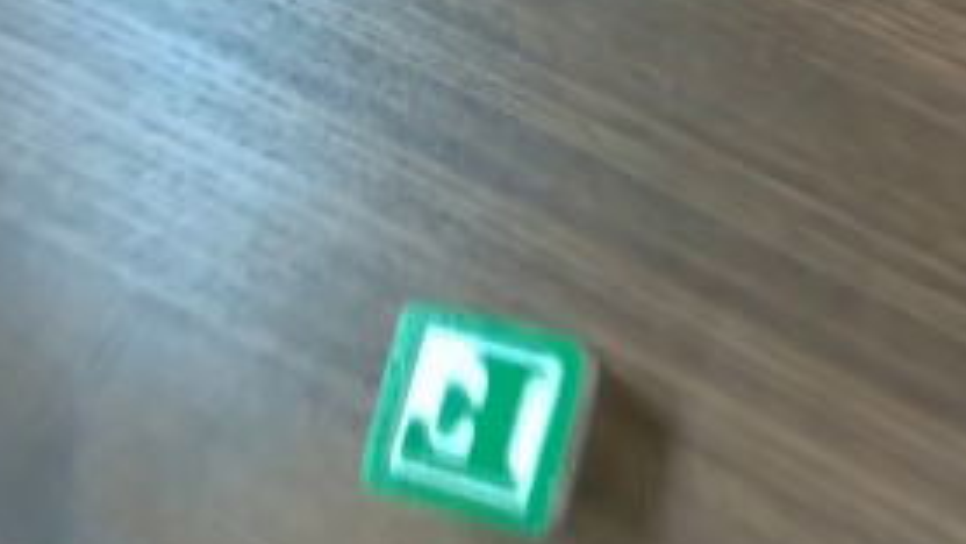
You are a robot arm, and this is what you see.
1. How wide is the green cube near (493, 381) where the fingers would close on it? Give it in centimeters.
about 3.2 cm
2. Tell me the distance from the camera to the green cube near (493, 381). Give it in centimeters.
about 17.2 cm
